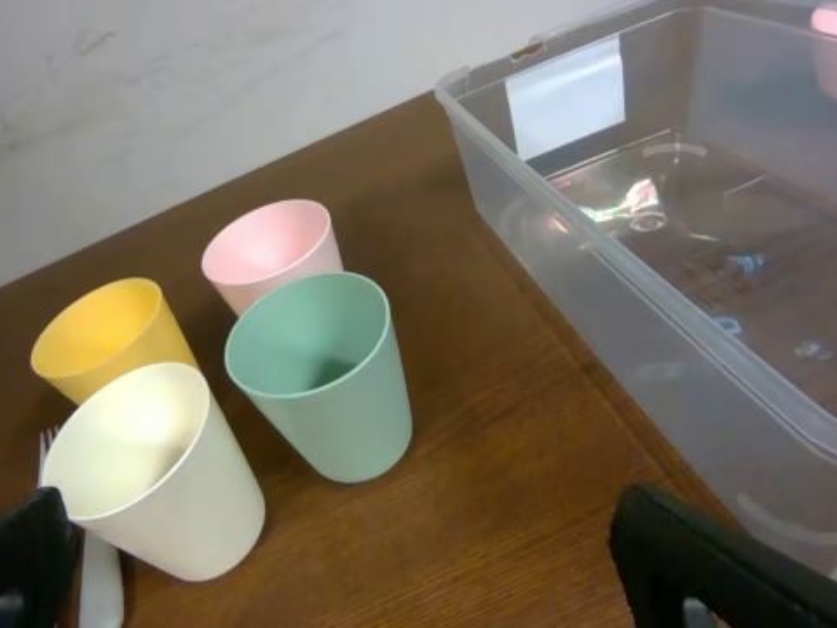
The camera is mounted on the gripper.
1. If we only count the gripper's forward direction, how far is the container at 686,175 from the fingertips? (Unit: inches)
12.0
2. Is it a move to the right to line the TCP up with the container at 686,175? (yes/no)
yes
